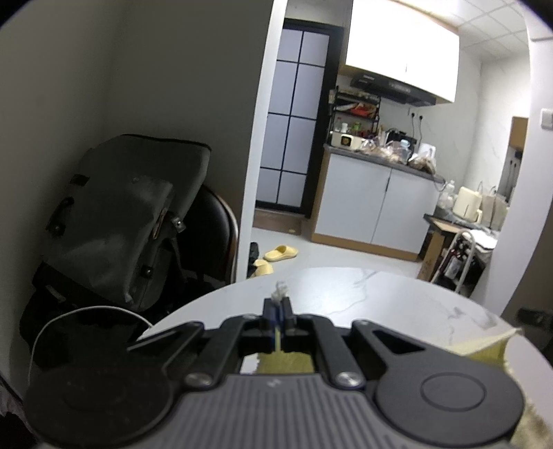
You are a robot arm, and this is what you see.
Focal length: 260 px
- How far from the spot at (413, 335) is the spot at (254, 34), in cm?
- 71 centimetres.
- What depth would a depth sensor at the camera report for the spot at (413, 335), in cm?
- 25 centimetres.
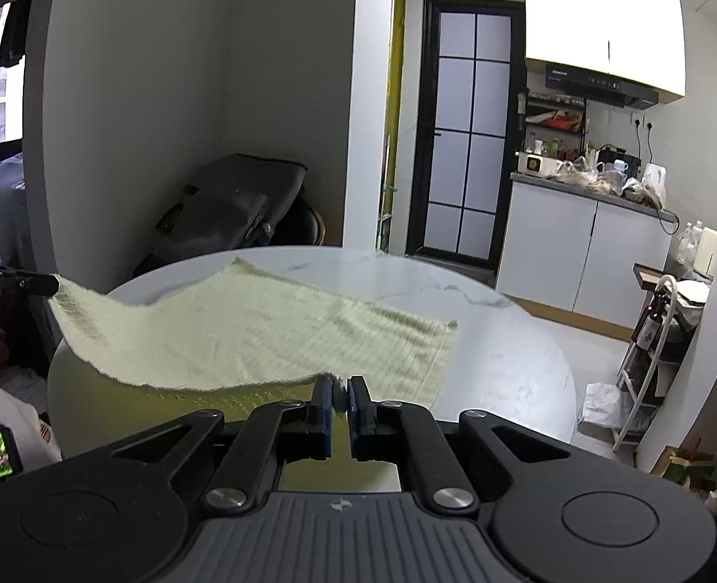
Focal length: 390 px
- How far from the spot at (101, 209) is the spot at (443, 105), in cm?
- 229 centimetres.
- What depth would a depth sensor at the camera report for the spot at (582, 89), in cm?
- 177 centimetres.
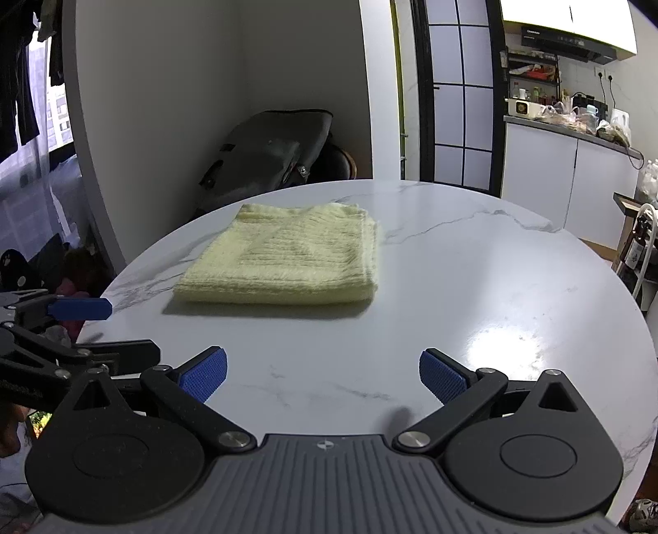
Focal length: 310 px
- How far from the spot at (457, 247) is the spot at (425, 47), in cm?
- 245 centimetres.
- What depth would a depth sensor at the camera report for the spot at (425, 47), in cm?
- 182 centimetres.
